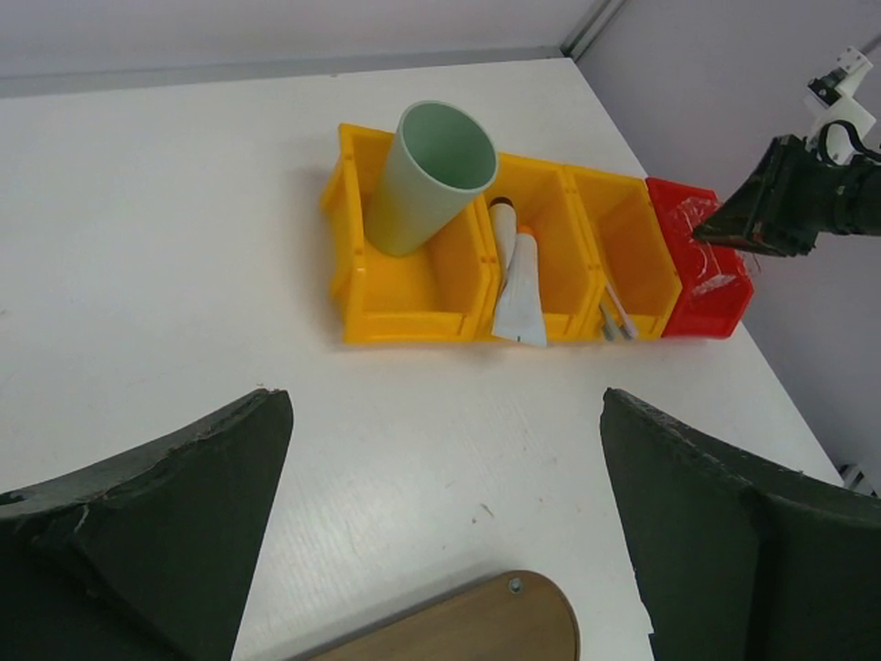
[request] The mint-green cup @ <442, 161> is how far from the yellow bin @ <620, 212>? (in cm)
[reply] Approximately 26.3 centimeters.
[request] Measure the width of the mint-green cup @ <442, 161> from the image. (in cm)
[reply] Close to 7.5 centimeters.
[request] Depth to the mint-green cup @ <442, 161>, please. (in cm)
[reply] Its depth is about 47.8 centimeters.
[request] What depth would a depth sensor at the camera report for the yellow bin @ <620, 212>? (in cm)
[reply] It's roughly 63.6 centimeters from the lens.
